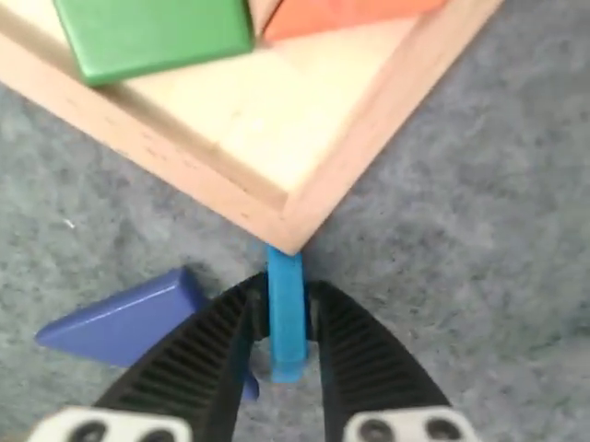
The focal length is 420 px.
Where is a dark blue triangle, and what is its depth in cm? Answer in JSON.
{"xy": [124, 318], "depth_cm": 11.6}
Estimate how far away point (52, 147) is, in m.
0.10
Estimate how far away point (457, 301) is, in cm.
12.1
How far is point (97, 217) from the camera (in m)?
0.11
